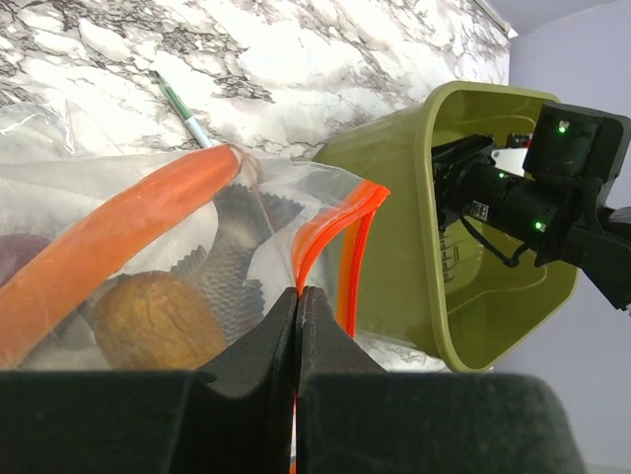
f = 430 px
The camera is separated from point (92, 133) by 33.1 cm.
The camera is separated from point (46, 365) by 21.4 cm.
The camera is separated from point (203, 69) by 39.7 cm.
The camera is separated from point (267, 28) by 44.6 cm.
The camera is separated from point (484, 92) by 43.9 cm.
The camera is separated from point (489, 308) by 57.3 cm.
